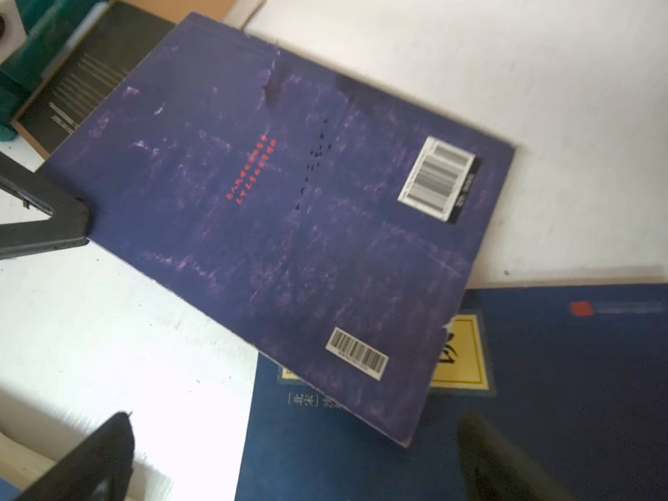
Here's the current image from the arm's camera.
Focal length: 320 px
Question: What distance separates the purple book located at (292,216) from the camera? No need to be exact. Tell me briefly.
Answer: Looks like 16 centimeters.

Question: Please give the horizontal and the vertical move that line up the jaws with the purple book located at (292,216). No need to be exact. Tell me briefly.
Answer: Translate 0 centimeters to the right and 3 centimeters up.

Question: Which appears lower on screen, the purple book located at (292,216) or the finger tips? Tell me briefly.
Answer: In the image, the finger tips appear lower than the purple book located at (292,216).

